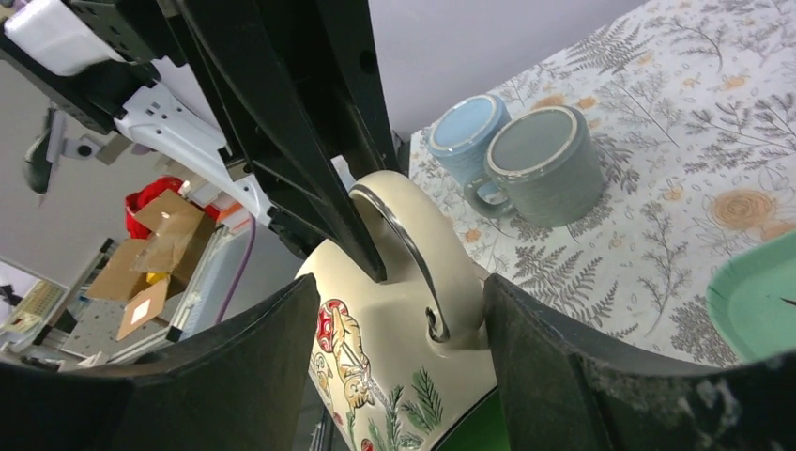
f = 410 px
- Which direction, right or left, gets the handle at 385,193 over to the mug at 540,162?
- Right.
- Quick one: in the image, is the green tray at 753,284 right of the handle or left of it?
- Right.
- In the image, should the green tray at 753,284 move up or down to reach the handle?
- Up.
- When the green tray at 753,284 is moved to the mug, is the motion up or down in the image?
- Up.
